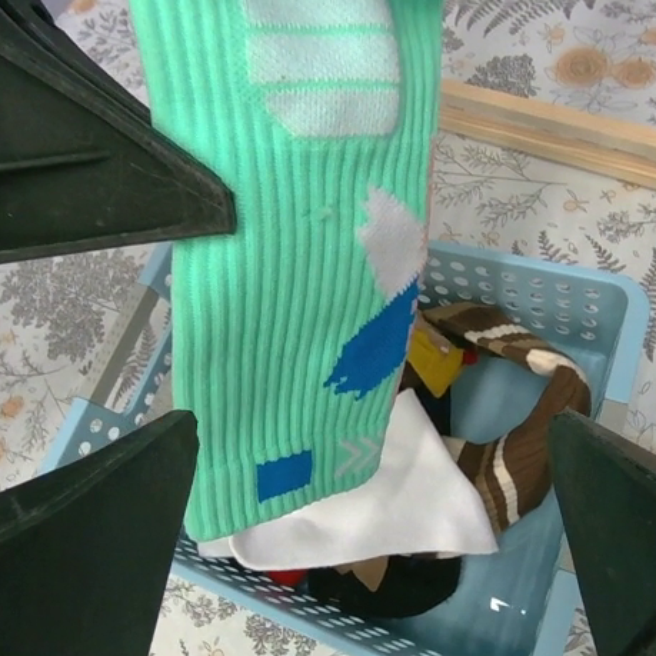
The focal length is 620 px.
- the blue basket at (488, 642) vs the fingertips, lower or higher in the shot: lower
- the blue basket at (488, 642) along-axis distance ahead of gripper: 0.9 centimetres
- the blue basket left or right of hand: right
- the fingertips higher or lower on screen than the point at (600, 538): higher
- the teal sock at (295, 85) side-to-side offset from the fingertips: 1.9 centimetres left
